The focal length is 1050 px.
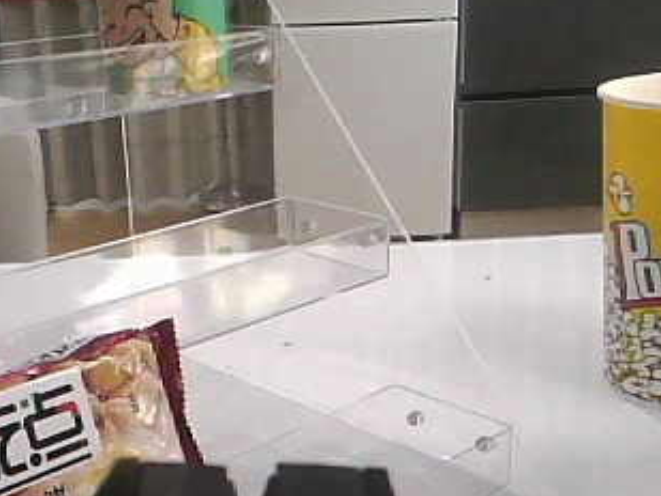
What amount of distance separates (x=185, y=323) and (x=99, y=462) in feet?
0.324

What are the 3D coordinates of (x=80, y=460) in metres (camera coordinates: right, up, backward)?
(-0.090, -0.077, -0.371)

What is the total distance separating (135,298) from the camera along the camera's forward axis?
43.7cm

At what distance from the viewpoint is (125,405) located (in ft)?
1.272

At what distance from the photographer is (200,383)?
0.668 meters

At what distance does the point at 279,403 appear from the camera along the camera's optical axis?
0.638m

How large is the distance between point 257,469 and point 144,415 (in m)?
0.177

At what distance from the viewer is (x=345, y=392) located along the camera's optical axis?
65.5 centimetres

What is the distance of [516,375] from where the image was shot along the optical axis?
674mm

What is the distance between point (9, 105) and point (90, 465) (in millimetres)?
177

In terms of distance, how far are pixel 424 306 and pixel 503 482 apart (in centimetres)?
26.8

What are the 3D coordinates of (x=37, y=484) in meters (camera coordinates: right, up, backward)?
(-0.102, -0.083, -0.358)

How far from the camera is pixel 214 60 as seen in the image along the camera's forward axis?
21.45 inches

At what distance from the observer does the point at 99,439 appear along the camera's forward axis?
378mm

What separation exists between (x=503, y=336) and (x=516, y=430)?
14.6 centimetres

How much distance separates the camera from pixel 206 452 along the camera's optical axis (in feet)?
1.894

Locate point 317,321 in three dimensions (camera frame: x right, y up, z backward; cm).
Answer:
(-0.9, -5.5, -77.3)
